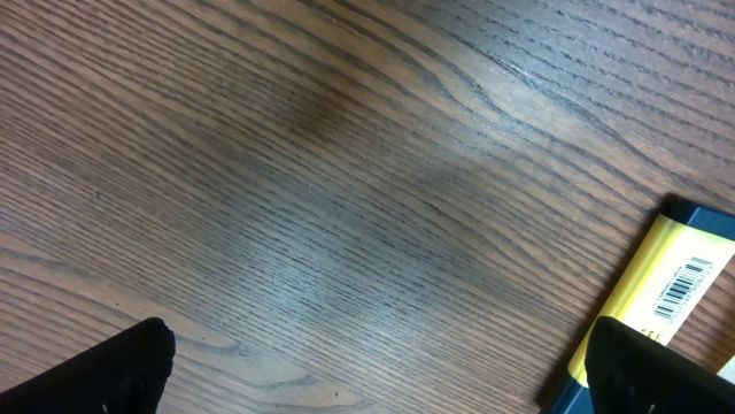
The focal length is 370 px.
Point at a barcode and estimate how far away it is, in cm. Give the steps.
Location: (672, 300)
Opposite edges: (661, 316), (702, 258)
Span in the image = √((702 - 661)² + (316 - 258)²) = 71 px
Physical span ≈ 2.5 cm
Depth = focal length · physical span / span in the image = 370 · 2.5 / 71 = 13.0 cm
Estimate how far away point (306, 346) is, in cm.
17.9
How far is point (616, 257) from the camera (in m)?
0.148
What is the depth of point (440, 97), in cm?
13.3
